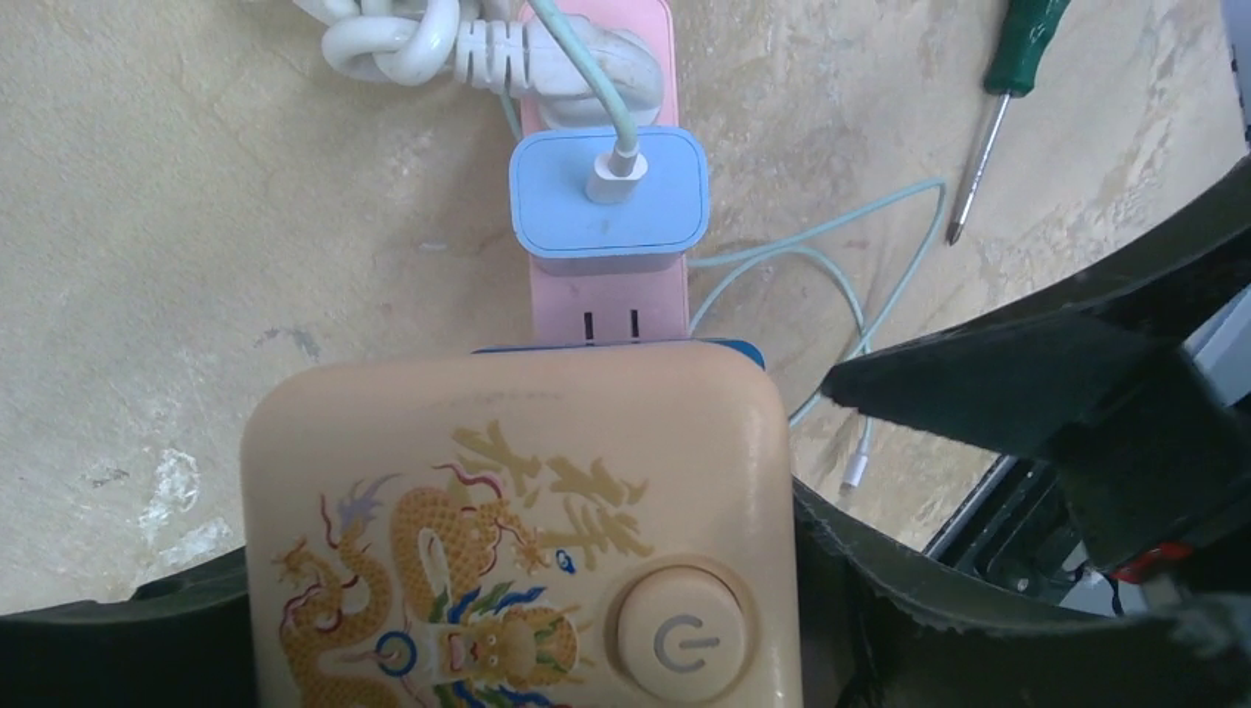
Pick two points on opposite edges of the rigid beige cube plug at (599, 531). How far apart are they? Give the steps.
Actual span ≈ 5.8 cm
Edge pixels: (246, 551), (792, 521)
Apparent span = √((792 - 246)² + (551 - 521)²) = 547 px
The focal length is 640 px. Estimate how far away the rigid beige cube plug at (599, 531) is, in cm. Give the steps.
Distance = focal length × actual span / apparent span = 640 × 5.8 / 547 = 6.8 cm
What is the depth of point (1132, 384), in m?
0.171
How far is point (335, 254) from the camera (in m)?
0.210
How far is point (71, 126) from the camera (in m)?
0.174
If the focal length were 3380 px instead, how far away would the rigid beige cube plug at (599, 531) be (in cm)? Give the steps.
Distance = focal length × actual span / apparent span = 3380 × 5.8 / 547 = 35.8 cm
